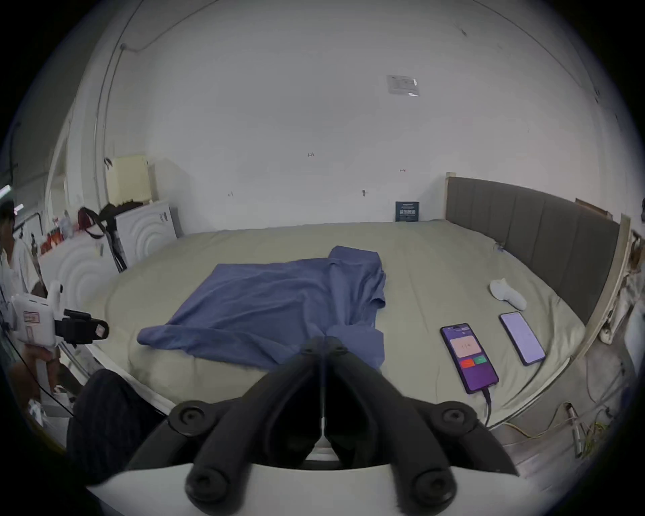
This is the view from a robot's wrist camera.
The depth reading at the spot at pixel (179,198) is 135.2 cm.
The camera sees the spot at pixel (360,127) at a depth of 104.5 cm.
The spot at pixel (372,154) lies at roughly 111.3 cm from the camera.
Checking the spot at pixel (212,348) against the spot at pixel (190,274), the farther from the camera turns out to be the spot at pixel (190,274).
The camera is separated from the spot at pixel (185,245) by 105.6 cm.
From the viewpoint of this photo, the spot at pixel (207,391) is 24.1 cm away.
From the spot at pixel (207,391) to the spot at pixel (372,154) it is 137.4 cm.
